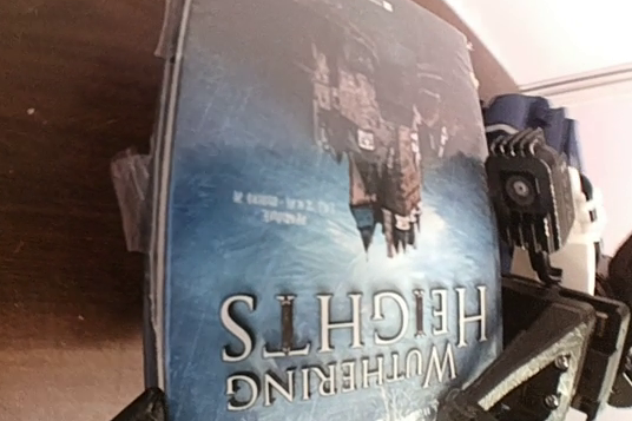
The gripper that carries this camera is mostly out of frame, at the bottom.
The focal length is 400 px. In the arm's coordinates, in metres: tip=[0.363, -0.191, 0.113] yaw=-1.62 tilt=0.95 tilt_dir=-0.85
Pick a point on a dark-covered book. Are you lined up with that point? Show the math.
Dark-covered book: at (324, 268)
Where the gripper would land if lowered straight down: (284, 407)
Gap right in the image ≈ 0.014 m
Gap up in the image ≈ 0.040 m
Image right, in the arm's axes = (cos(yaw), sin(yaw)) = (cos(-1.62), sin(-1.62)) = (-0.049, -0.999)
Image up, in the arm's axes = (-sin(yaw), cos(yaw)) = (0.999, -0.049)
Move = gap right · image right + gap up · image up = 0.014 · (-0.049, -0.999) + 0.040 · (0.999, -0.049) = (0.039, -0.016) m
Target = tip + move = (0.363, -0.191) + (0.039, -0.016) = (0.402, -0.207) m
Distance to move = √(0.039² + (-0.016)²) = 0.042 m
Lined up (within 0.02 m)? 0.042 ≥ 0.02, so no
